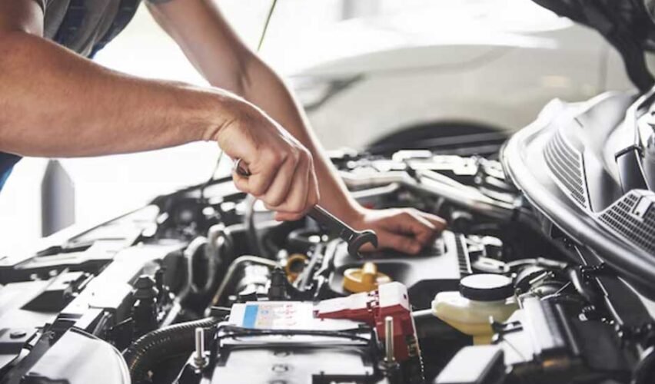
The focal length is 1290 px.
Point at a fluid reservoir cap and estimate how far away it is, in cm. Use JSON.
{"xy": [487, 287], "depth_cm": 148.7}
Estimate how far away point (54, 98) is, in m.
1.400
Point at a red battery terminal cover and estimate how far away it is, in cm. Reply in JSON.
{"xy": [377, 315], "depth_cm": 144.5}
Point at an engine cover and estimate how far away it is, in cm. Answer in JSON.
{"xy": [414, 268], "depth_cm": 174.9}
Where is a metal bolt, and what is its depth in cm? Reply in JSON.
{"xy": [389, 339], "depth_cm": 135.0}
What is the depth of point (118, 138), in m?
1.453
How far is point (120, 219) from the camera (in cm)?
211.9
